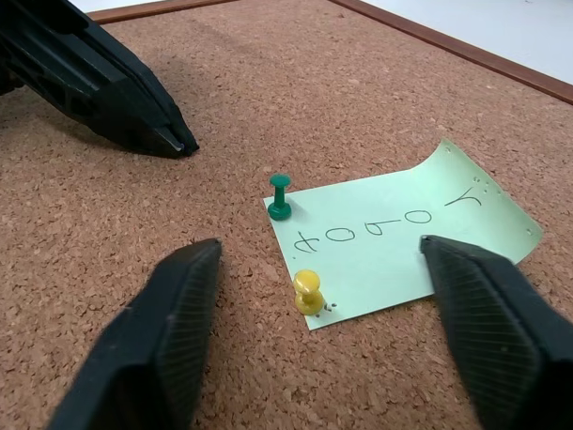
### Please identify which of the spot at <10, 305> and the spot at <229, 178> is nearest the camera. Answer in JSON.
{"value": "spot at <10, 305>"}

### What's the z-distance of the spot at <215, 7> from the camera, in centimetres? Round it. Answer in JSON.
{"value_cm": 26}

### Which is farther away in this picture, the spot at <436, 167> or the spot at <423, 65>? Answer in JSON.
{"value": "spot at <423, 65>"}

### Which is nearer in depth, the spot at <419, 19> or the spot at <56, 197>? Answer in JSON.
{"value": "spot at <56, 197>"}

